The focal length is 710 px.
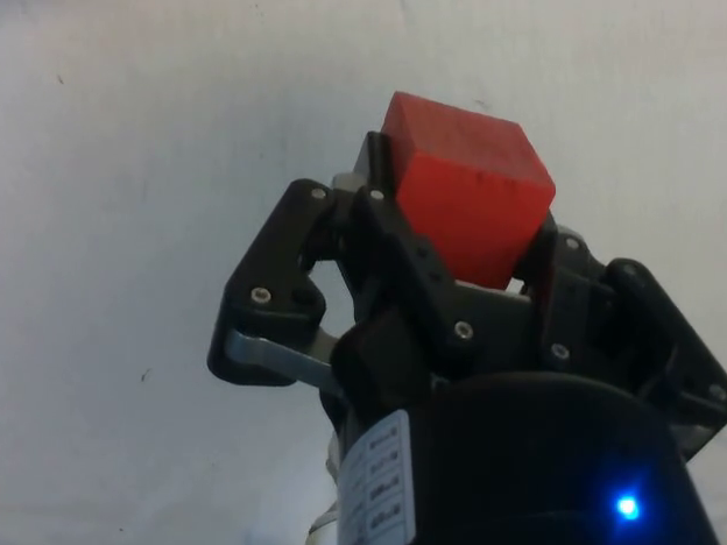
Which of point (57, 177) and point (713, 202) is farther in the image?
point (713, 202)

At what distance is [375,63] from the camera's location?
43.7 centimetres

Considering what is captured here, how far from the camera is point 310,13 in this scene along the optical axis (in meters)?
0.416

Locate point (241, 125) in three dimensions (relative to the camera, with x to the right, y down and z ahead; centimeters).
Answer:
(-7.8, -9.4, 45.4)

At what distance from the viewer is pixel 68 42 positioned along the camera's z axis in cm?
41.4

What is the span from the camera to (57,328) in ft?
1.768

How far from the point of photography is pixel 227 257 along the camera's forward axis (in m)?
0.515

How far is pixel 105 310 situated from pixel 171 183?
0.407ft

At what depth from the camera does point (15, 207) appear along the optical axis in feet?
1.556

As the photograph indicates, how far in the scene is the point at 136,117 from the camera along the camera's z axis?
44.4 cm

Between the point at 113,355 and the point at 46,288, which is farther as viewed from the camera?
the point at 113,355

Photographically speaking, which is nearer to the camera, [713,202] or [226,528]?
[713,202]

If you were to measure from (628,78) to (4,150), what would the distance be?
1.307ft

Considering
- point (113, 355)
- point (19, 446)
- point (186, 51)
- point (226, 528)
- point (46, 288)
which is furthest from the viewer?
point (226, 528)

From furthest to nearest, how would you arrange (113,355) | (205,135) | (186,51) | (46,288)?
(113,355)
(46,288)
(205,135)
(186,51)

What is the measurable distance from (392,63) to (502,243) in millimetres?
272

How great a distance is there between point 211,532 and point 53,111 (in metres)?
0.452

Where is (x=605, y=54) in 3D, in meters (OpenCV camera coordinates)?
(0.151, -0.136, 0.448)

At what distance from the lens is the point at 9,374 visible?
0.562 metres

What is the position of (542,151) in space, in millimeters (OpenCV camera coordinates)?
(122, -82, 486)

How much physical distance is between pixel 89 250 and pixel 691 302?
1.534 feet

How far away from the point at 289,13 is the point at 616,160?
24.4 centimetres

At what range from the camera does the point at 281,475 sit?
2.186 feet
